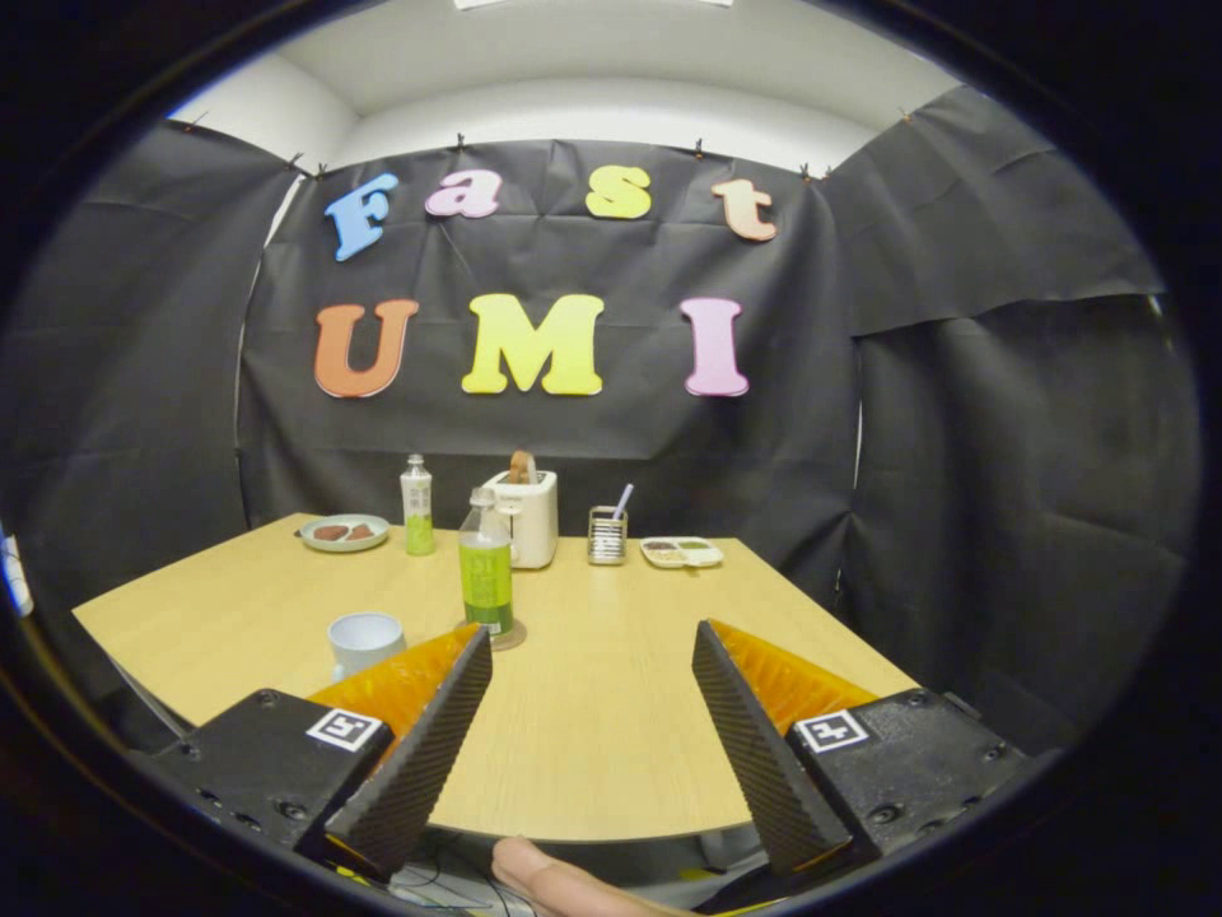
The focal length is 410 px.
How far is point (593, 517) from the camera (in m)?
0.843
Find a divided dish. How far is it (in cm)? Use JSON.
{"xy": [681, 552], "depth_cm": 79.9}
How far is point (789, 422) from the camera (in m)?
1.006
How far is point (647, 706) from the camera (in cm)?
34.0
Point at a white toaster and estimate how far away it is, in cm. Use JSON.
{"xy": [527, 515], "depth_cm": 71.6}
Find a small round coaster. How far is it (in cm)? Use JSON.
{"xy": [504, 633], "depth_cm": 47.7}
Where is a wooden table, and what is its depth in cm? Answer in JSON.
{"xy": [601, 726], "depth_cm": 30.7}
